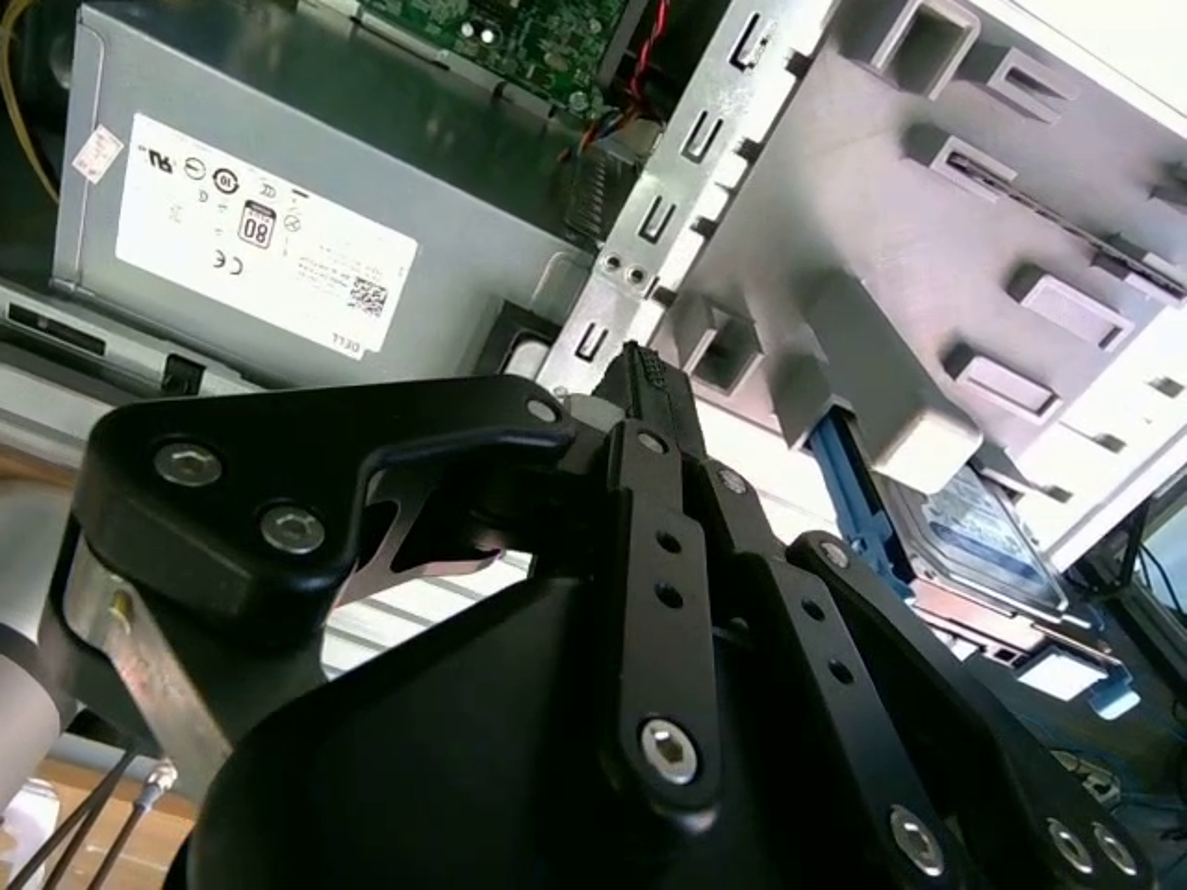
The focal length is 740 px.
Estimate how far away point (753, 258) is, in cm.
35.4
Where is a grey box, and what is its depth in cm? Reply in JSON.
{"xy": [299, 93], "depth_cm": 19.6}
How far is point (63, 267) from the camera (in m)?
0.208
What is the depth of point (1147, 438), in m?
0.404
